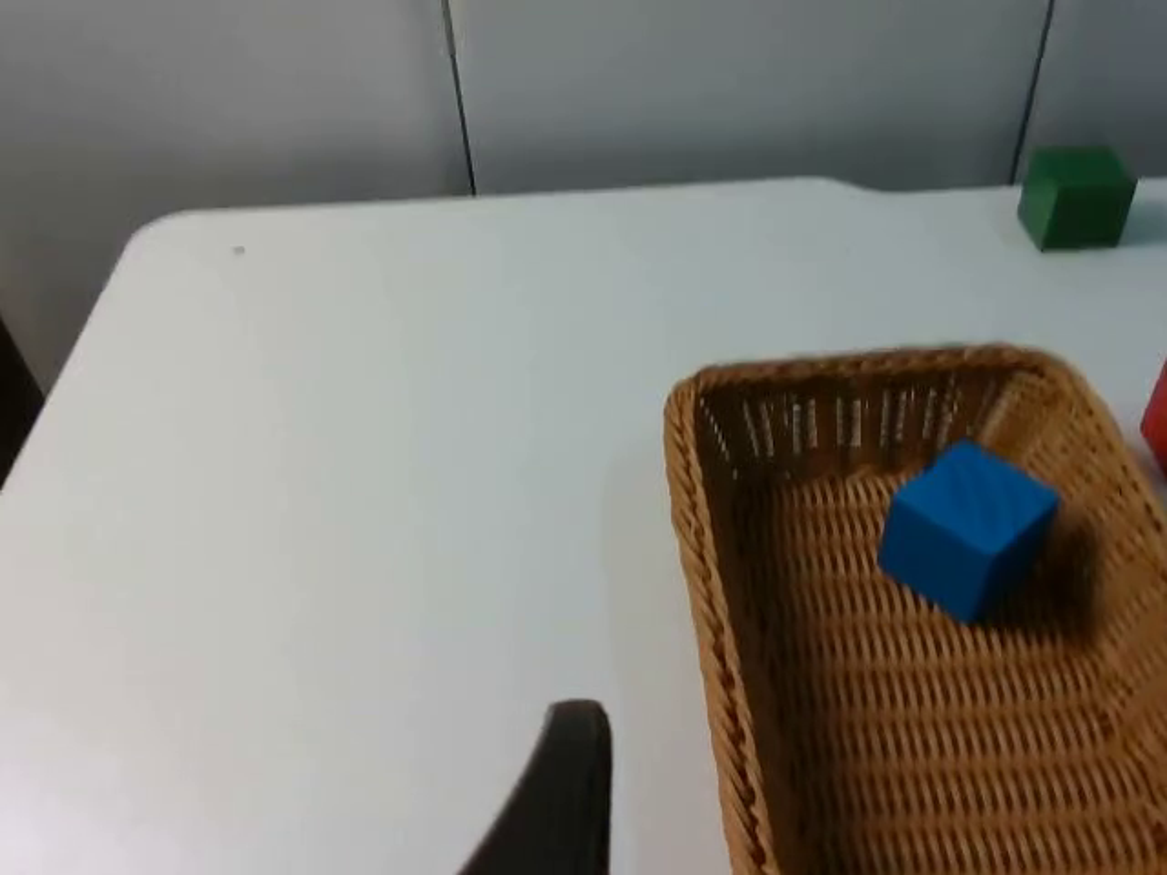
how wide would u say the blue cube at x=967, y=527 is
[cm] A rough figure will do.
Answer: 7cm
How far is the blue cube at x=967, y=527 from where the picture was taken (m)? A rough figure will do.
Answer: 0.47m
